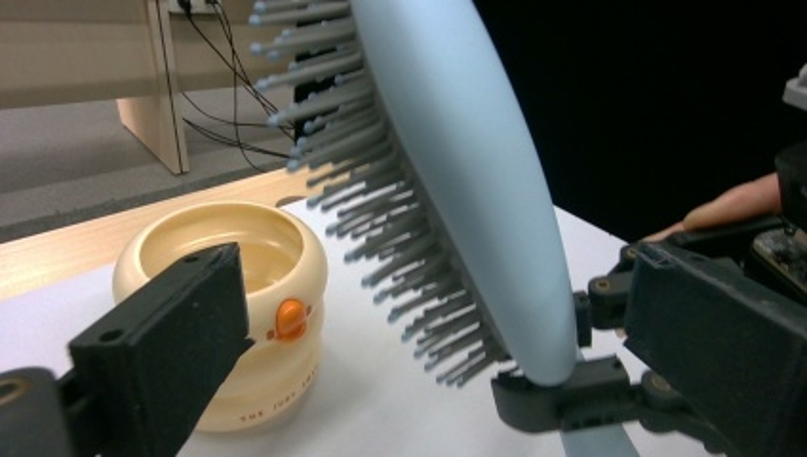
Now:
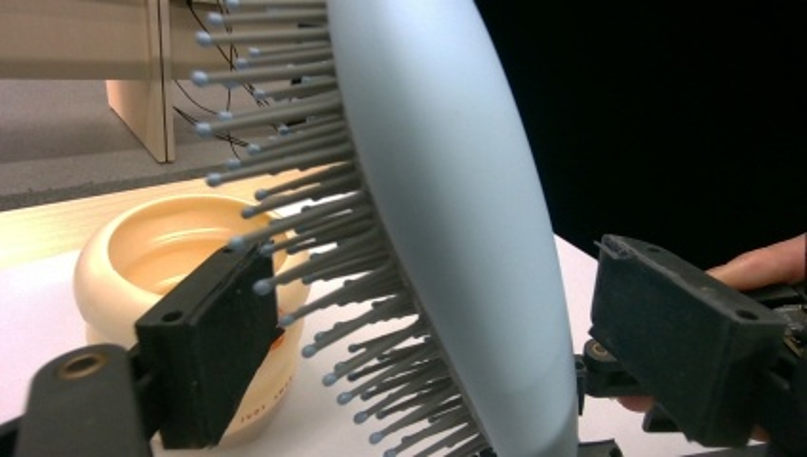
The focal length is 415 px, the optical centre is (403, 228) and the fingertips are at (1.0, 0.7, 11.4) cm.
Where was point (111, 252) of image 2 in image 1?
[143, 261]
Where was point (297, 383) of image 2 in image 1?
[325, 368]
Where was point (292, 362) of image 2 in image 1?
[318, 349]
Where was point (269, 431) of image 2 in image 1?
[302, 414]
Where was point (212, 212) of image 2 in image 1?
[232, 217]
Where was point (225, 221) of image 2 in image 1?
[245, 225]
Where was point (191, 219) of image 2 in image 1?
[213, 225]
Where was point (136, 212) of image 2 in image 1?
[161, 223]
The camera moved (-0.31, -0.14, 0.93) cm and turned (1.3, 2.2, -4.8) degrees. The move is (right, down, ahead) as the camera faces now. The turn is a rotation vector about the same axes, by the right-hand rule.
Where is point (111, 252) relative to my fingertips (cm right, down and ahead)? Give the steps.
Same point in image 1: (143, 261)
Lens distortion: small
Corrected for the turn = (143, 261) rotated by (-1.3, -2.2, 4.8) degrees = (118, 248)
Parallax in x = 118 - 111 = 7 px, too small to triangulate
Estimated depth ≈ 18.2 cm
Right of the camera ≈ -13.0 cm
Down from the camera ≈ 1.0 cm
From the fingertips = (right, down, depth) - fingertips = (-13.0, 1.0, 18.2) - (1.0, 0.7, 11.4) = (-14.0, 0.3, 6.8) cm
If I closed now, would that point be between the fingertips? no
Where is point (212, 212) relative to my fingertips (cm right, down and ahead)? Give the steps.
Same point in image 1: (232, 217)
Lens distortion: small
Corrected for the turn = (232, 217) rotated by (-1.3, -2.2, 4.8) degrees = (214, 211)
Parallax in x = 214 - 212 = 2 px, too small to triangulate
Estimated depth ≈ 23.2 cm
Right of the camera = (x - centre x) * depth / focal length = (212 - 403) * 23.2 / 415 = -10.7 cm
Down from the camera = (y - centre y) * depth / focal length = (212 - 228) * 23.2 / 415 = -0.9 cm
From the fingertips = (right, down, depth) - fingertips = (-10.7, -0.9, 23.2) - (1.0, 0.7, 11.4) = (-11.7, -1.6, 11.8) cm
If I closed now, would that point be between the fingertips? no
